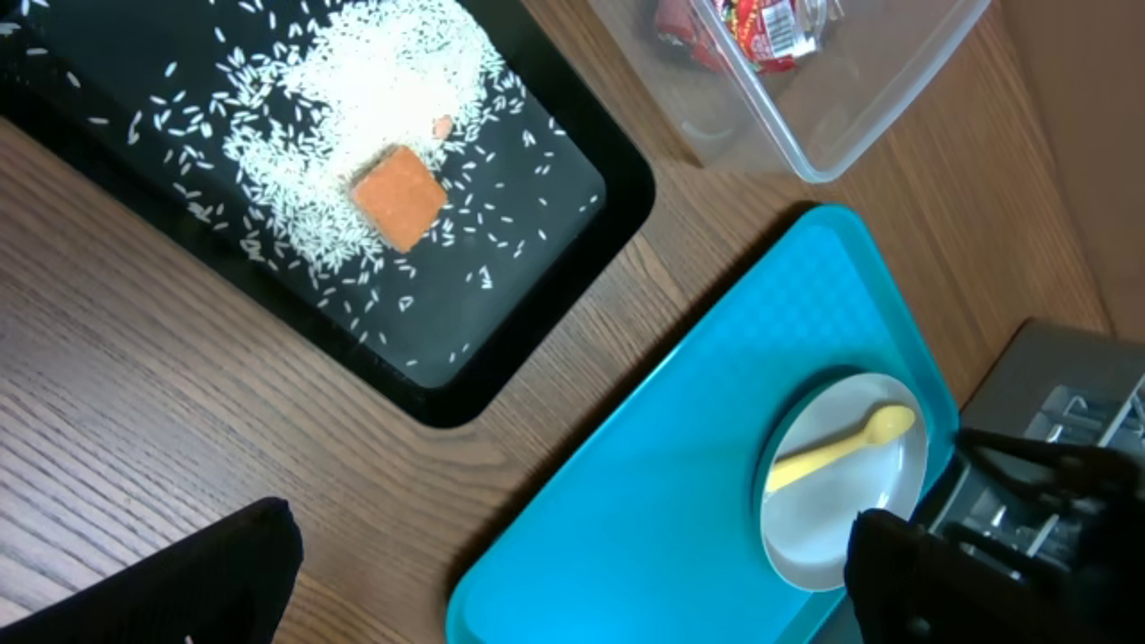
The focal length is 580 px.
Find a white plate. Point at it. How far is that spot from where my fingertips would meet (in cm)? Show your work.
Where the fingertips would meet: at (568, 529), depth ~ 9.5 cm
White plate: at (872, 480), depth ~ 50.3 cm
Ahead = object depth - fingertip depth = 50.3 - 9.5 = 40.8 cm
Right of the fingertips ~ 26.0 cm
Down from the fingertips ~ 10.3 cm
Total distance = sqrt(ahead**2 + right**2 + down**2) = sqrt(40.8**2 + 26.0**2 + 10.3**2) = 49.5 cm
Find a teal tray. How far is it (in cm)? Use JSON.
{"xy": [627, 562], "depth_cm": 41.5}
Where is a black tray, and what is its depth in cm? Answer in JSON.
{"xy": [442, 390], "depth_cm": 33.5}
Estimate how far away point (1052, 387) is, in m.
0.51
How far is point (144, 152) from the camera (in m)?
0.26
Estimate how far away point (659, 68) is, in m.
0.34
